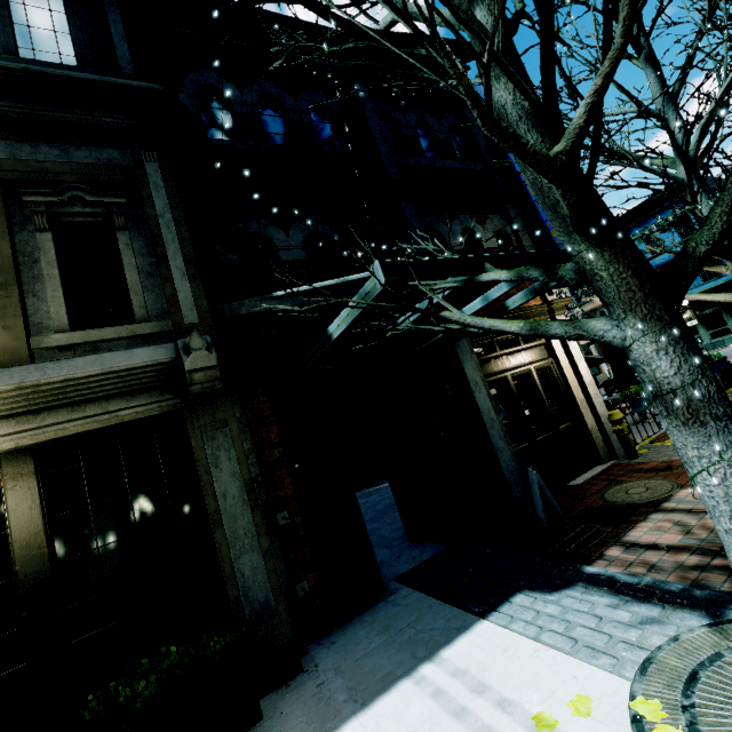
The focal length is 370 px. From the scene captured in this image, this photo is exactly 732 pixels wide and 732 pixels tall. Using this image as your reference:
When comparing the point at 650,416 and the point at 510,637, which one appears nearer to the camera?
the point at 510,637

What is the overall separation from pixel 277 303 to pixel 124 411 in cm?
239

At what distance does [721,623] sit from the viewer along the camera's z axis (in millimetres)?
2619

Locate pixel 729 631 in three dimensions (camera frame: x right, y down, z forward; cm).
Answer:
(251, 184, 253)

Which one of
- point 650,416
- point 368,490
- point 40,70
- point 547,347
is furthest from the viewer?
point 368,490

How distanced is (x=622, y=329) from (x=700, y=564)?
2.97m

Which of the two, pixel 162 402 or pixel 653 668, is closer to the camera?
pixel 653 668

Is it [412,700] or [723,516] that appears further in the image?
[412,700]

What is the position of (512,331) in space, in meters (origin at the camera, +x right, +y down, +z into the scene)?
(0.97, -0.23, 2.40)

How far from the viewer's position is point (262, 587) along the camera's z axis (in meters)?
3.91

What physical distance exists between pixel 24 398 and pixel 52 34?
5.13 metres

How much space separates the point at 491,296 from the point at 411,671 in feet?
12.4

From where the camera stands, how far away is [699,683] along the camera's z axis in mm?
2242

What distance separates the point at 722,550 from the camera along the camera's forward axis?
11.5 ft

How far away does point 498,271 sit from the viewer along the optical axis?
9.30 feet

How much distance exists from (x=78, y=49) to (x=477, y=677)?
8584 mm

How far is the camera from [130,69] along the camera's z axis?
200 inches

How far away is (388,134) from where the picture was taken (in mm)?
7883

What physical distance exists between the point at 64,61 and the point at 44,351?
13.5 feet

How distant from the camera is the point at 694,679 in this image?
7.46 feet

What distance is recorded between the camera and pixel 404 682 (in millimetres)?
3143

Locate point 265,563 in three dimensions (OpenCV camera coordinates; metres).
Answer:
(-1.08, 2.12, 3.94)

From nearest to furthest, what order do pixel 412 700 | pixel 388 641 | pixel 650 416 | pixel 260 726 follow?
pixel 412 700 → pixel 260 726 → pixel 388 641 → pixel 650 416
